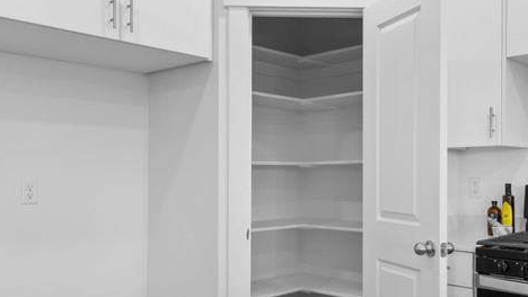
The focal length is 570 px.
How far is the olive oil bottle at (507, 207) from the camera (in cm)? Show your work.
Edge pixels: (510, 183), (510, 231)
Physical size ≈ 24.4 cm
Size in the image = 231 - 183 = 48 px
Depth = focal length · physical size / size in the image = 570 · 24.4 / 48 = 289.8 cm
